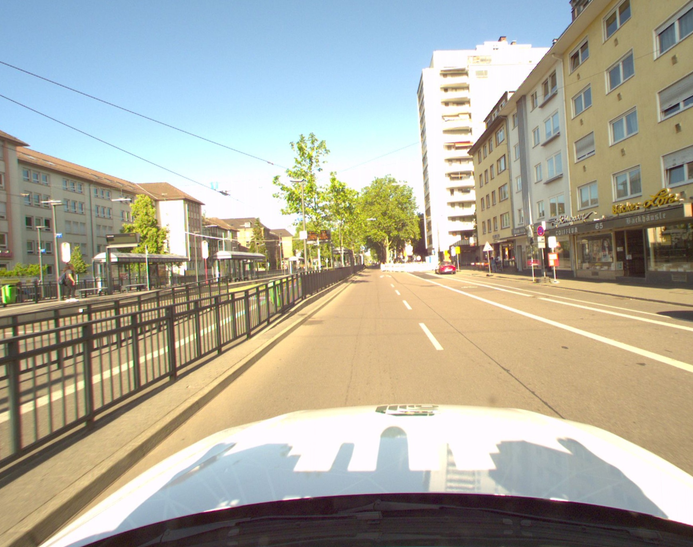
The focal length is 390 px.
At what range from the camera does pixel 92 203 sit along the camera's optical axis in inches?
2750

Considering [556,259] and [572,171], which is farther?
[572,171]

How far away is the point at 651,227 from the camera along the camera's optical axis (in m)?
15.7

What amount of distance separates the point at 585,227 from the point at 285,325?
672 inches

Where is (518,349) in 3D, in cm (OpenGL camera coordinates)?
(294, -128, -625)

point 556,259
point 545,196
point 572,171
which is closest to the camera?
point 556,259

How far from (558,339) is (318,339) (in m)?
4.72

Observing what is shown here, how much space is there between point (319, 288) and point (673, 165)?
52.7 feet

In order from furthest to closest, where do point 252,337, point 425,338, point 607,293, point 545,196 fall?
point 545,196 → point 607,293 → point 252,337 → point 425,338

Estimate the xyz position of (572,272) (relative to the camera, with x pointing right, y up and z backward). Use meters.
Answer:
(14.86, 0.05, -23.33)

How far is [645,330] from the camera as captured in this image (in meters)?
7.15

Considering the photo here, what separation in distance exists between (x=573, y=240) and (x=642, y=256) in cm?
473

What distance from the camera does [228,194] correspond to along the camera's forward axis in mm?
20420

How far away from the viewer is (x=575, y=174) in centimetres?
2181

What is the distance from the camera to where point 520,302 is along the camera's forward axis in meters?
13.1

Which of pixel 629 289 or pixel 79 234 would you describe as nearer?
pixel 629 289

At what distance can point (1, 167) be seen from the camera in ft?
157

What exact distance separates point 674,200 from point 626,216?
2.82 meters

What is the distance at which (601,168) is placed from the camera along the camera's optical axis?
19.1 m

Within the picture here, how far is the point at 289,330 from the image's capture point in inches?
352

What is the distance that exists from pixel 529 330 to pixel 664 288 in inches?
403

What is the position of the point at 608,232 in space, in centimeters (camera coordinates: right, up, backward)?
(1427, 216, -1898)

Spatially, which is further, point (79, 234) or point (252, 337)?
point (79, 234)
